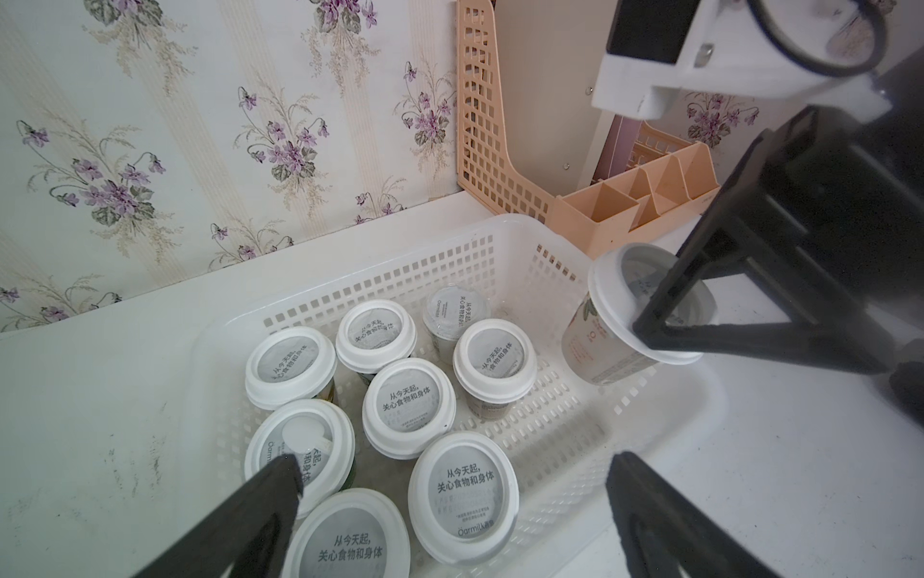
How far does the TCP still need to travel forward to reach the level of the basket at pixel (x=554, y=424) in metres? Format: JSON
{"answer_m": 0.16}
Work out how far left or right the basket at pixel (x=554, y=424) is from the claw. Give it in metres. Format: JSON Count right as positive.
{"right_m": 0.10}
